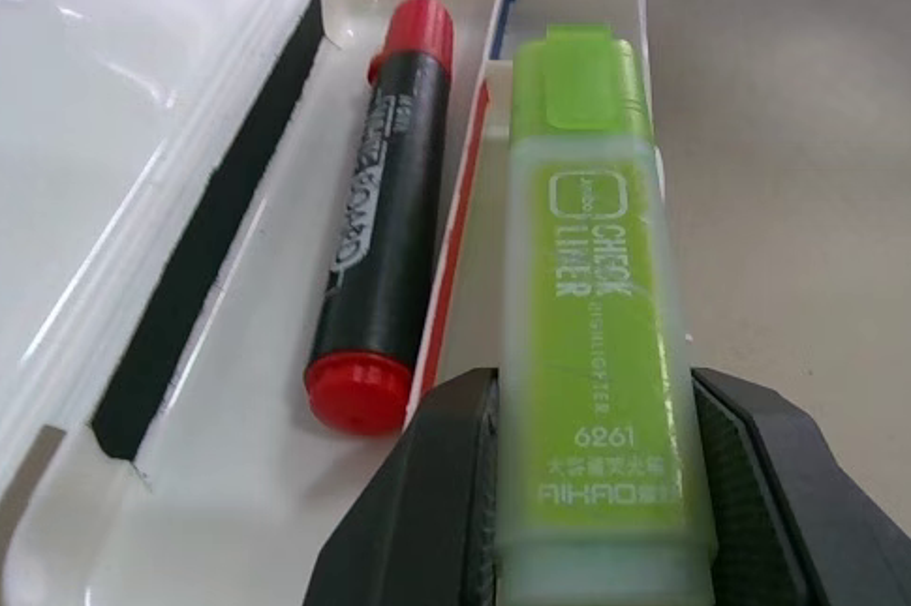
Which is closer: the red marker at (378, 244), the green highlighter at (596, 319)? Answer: green highlighter
